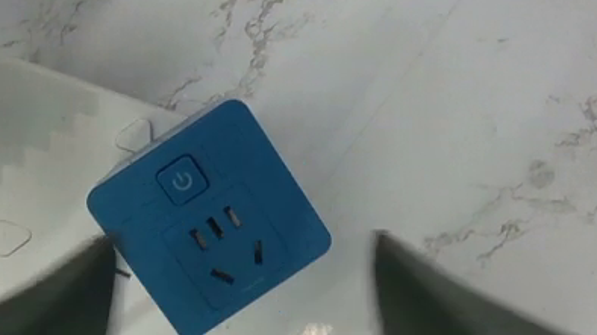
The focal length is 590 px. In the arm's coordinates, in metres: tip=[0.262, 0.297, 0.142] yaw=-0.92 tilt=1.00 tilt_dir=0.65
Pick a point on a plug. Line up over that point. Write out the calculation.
Plug: at (205, 214)
Going straight down, the gripper lands at: (245, 248)
Error right in the image: about -0.014 m
Error up in the image: about 0.010 m
Image right, in the arm's axes = (cos(yaw), sin(yaw)) = (cos(-0.92), sin(-0.92)) = (0.606, -0.796)
Image up, in the arm's axes = (-sin(yaw), cos(yaw)) = (0.796, 0.606)
Move = error right * image right + error up * image up = -0.014 * (0.606, -0.796) + 0.010 * (0.796, 0.606) = (-0.001, 0.017) m
Goal = tip + move = (0.262, 0.297) + (-0.001, 0.017) = (0.261, 0.314) m
Length of the move = sqrt((-0.001)^2 + 0.017^2) = 0.017 m
Lined up before moving (within 0.02 m)? 0.017 < 0.02, so yes
